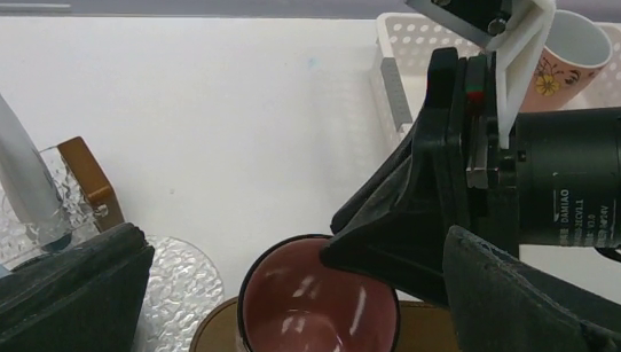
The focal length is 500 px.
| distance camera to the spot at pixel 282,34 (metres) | 0.59 |
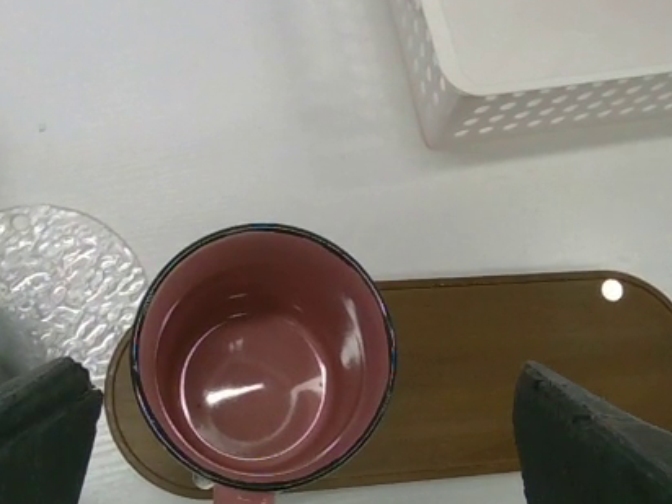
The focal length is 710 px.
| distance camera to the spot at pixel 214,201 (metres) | 0.39 |
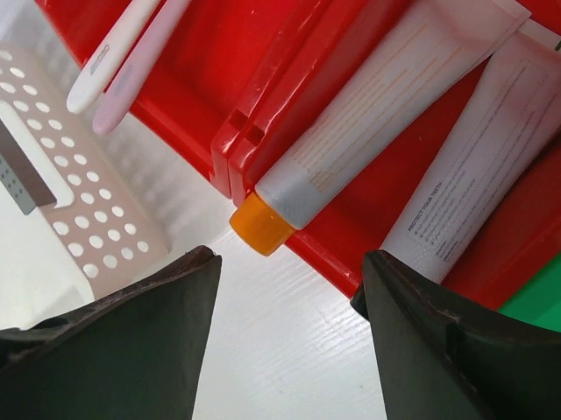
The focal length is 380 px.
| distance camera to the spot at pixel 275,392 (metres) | 0.29 |
